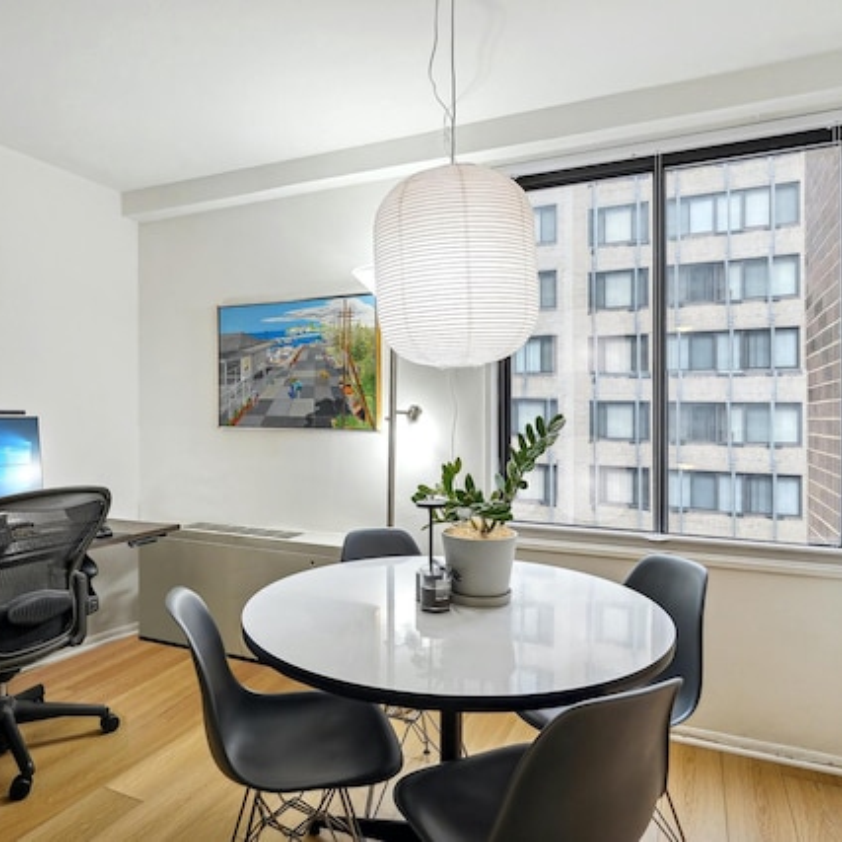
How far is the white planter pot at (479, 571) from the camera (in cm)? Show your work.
Edges: (463, 527), (464, 604)
True size ≈ 21.2 cm
Size in the image = √((464 - 463)² + (604 - 527)²) = 77 px
Focal length ≈ 650 px
Distance = focal length · true size / size in the image = 650 · 21.2 / 77 = 179.0 cm
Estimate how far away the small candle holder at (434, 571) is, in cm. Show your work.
Edges: (434, 499), (435, 613)
True size ≈ 30.3 cm
Size in the image = √((435 - 434)² + (613 - 499)²) = 114 px
Distance = focal length · true size / size in the image = 650 · 30.3 / 114 = 172.8 cm
